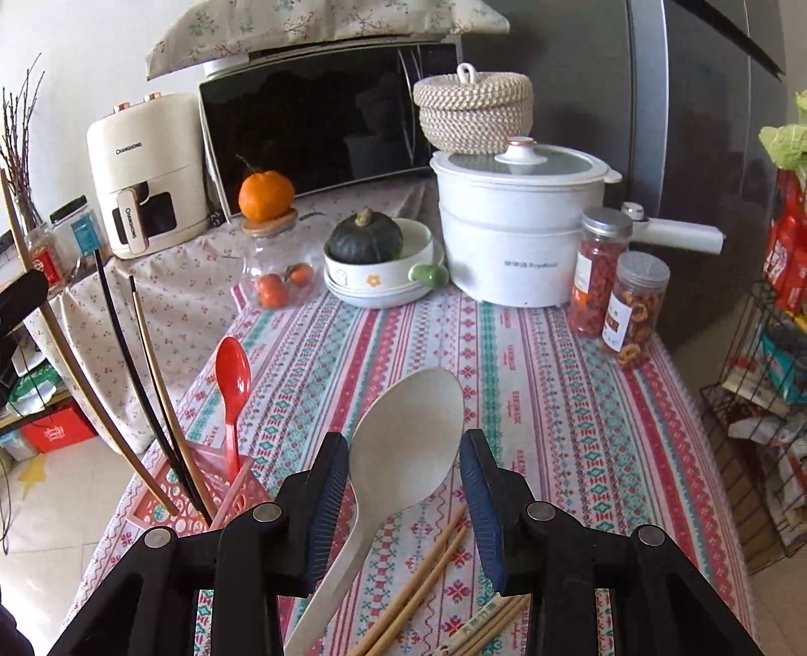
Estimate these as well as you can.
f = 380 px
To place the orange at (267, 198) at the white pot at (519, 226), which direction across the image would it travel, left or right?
right
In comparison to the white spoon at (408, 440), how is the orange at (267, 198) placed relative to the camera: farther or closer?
farther
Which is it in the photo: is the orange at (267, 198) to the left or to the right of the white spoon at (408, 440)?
left
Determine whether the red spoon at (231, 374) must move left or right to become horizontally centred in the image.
right
